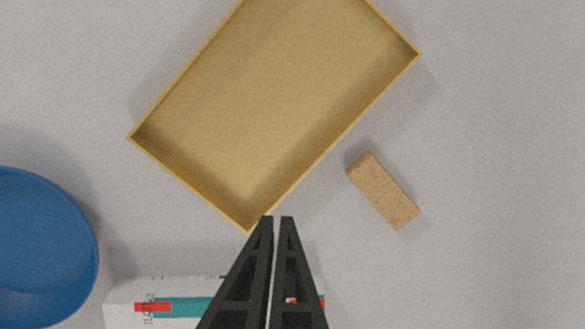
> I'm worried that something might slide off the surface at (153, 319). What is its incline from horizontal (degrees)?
approximately 0°
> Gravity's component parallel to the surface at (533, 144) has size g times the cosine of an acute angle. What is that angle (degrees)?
approximately 90°
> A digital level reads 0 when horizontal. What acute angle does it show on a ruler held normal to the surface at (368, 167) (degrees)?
approximately 89°
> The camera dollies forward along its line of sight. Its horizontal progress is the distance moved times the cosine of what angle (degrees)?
approximately 72°
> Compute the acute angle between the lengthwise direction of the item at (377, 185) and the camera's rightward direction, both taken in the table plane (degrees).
approximately 48°
